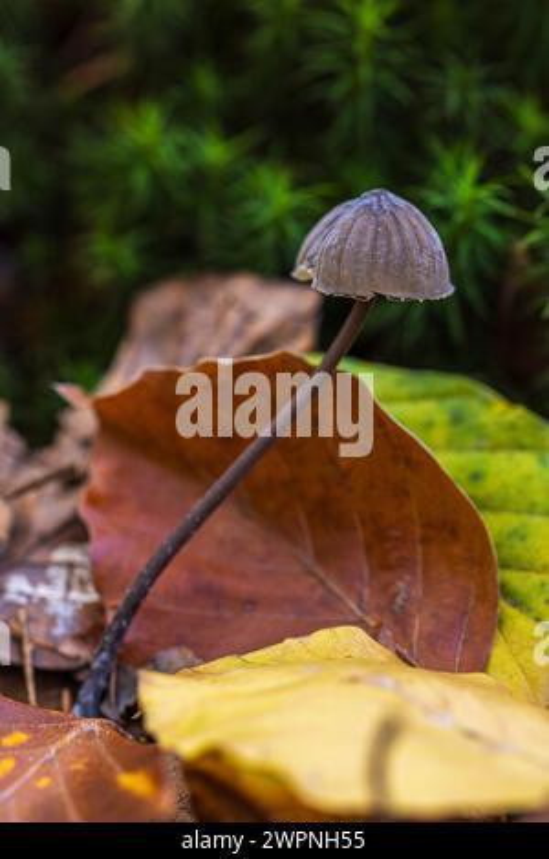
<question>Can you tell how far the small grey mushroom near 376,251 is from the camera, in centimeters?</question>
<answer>About 17.8 centimetres.</answer>
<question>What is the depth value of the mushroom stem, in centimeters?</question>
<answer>About 19.3 centimetres.</answer>
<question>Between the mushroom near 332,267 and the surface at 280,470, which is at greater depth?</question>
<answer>The surface at 280,470.</answer>
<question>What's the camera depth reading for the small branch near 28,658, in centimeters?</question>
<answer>About 20.6 centimetres.</answer>
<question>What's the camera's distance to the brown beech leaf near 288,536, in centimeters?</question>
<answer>About 21.0 centimetres.</answer>
